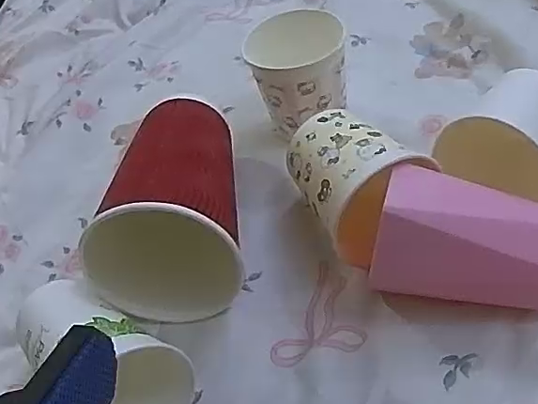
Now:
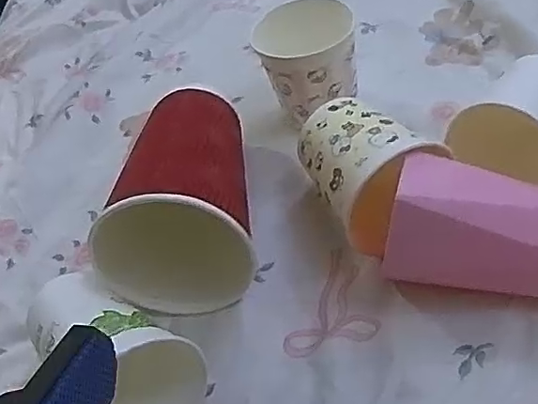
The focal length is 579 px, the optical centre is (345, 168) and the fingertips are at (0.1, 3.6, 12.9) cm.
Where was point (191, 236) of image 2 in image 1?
[180, 245]
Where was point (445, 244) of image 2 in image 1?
[431, 256]
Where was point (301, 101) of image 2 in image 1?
[291, 113]
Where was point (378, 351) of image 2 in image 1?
[365, 361]
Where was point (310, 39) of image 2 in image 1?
[301, 51]
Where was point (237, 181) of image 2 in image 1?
[226, 191]
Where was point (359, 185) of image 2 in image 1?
[346, 197]
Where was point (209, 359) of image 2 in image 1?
[197, 366]
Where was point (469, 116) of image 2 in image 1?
[457, 130]
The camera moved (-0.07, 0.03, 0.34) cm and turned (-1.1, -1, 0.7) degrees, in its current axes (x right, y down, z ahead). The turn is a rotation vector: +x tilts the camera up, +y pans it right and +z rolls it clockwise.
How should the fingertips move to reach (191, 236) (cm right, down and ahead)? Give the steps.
Same point in image 1: (180, 245)
Lens distortion: small
With the camera's turn undone = (180, 245) rotated by (1.1, 1, -0.7) degrees = (192, 235)
Disparity in x = 192 - 191 = 1 px, too small to triangulate
Depth by eye ≈ 28.7 cm
Right of the camera ≈ -7.8 cm
Down from the camera ≈ 3.5 cm
From the fingertips = (right, down, depth) - fingertips = (-7.8, 3.5, 28.7) - (0.1, 3.6, 12.9) = (-7.9, -0.1, 15.8) cm
Between the fingers? no
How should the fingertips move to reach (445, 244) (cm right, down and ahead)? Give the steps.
Same point in image 1: (431, 256)
Lens distortion: small
With the camera's turn undone = (431, 256) rotated by (1.1, 1, -0.7) degrees = (442, 244)
Disparity in x = 442 - 445 = -3 px, too small to triangulate
Depth by eye ≈ 26.4 cm
Right of the camera = (x - centre x) × depth / focal length = (445 - 345) × 26.4 / 579 = 4.6 cm
Down from the camera = (y - centre y) × depth / focal length = (244 - 168) × 26.4 / 579 = 3.5 cm
From the fingertips = (right, down, depth) - fingertips = (4.6, 3.5, 26.4) - (0.1, 3.6, 12.9) = (4.5, -0.1, 13.5) cm
Between the fingers? no
